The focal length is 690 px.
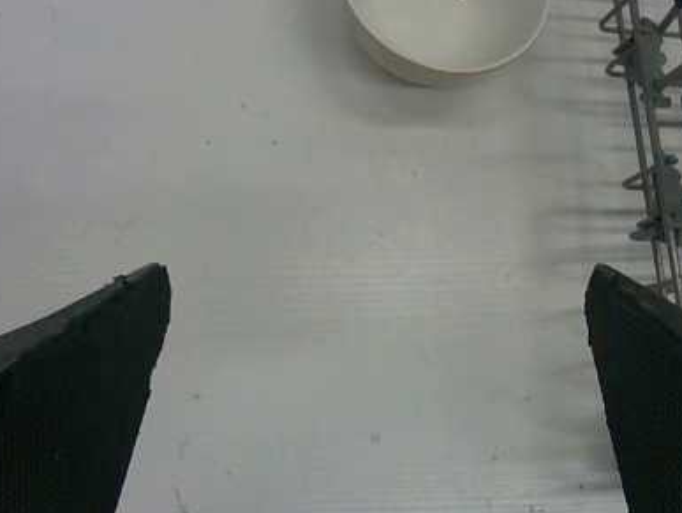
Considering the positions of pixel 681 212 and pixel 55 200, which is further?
pixel 55 200

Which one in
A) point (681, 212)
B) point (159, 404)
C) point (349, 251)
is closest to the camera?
point (681, 212)

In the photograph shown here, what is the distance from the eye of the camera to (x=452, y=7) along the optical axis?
407 millimetres

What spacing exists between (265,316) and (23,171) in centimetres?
14.0

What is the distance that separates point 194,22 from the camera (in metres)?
0.38

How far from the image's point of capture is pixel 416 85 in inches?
15.53

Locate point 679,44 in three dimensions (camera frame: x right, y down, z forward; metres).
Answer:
(0.223, -0.139, 0.423)

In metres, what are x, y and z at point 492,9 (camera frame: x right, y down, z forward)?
(0.090, -0.146, 0.390)

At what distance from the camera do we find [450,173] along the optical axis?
1.272 ft

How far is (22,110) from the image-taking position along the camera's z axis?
0.36 m

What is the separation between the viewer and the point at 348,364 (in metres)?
0.36

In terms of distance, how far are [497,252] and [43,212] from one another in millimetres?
238

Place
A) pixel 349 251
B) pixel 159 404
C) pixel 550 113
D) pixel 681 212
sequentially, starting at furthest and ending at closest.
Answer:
pixel 550 113
pixel 349 251
pixel 159 404
pixel 681 212

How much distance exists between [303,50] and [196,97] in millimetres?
67

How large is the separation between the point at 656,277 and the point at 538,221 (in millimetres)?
80

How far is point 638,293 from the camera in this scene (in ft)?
0.39

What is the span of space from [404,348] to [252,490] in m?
0.10

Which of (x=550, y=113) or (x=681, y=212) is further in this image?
(x=550, y=113)

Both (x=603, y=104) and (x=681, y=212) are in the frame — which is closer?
(x=681, y=212)

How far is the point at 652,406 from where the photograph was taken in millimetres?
108

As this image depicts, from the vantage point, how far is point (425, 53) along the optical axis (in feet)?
1.30

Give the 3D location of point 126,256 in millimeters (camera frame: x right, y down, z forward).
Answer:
(-106, -1, 355)

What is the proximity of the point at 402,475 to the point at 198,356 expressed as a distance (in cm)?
11.8
